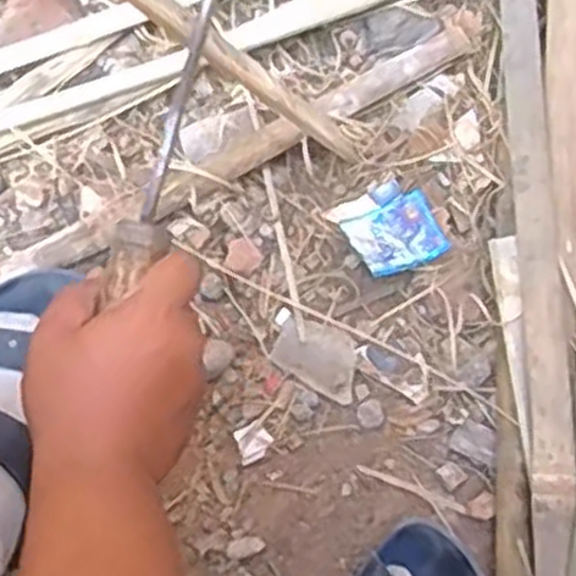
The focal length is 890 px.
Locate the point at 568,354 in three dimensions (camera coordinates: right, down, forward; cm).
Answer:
(20.8, 4.9, 65.0)

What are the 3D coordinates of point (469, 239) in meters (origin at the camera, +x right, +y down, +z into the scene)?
(0.147, -0.039, 0.708)

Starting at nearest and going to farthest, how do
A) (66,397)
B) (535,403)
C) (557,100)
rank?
(66,397), (535,403), (557,100)

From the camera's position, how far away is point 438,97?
0.72 m

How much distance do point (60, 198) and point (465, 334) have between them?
350 millimetres

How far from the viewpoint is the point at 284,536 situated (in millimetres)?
674

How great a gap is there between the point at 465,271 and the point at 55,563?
0.43m

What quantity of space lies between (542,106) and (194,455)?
38.7 cm

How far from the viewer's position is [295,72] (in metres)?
0.74

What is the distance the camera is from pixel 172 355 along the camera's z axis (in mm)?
451

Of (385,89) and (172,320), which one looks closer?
(172,320)

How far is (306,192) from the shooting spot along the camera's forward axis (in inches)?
28.98

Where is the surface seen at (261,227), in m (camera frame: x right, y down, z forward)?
(-0.021, -0.050, 0.724)

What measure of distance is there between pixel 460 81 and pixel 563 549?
37.5 centimetres

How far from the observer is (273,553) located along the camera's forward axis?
67.1cm

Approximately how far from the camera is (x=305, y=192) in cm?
73.6

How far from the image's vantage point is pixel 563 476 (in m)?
0.62

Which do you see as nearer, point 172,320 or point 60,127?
point 172,320

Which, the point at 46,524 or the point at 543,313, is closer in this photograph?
the point at 46,524

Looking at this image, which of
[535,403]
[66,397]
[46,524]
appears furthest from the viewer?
[535,403]

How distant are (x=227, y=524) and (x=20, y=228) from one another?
0.962ft

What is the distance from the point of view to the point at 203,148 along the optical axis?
0.73 meters

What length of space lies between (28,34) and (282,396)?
0.37 m
